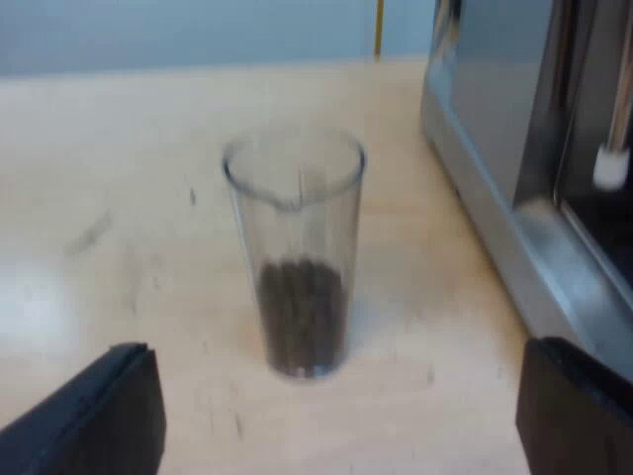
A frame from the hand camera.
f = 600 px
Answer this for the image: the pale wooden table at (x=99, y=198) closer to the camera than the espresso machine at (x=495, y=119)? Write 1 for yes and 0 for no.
0

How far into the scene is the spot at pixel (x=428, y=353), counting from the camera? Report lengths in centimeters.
~29 centimeters

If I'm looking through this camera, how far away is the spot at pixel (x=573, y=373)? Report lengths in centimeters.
~10 centimeters

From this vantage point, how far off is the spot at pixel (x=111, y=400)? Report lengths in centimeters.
~10 centimeters

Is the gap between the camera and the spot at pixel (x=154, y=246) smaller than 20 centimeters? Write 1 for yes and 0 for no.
0

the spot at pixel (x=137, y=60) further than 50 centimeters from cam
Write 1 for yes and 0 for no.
1

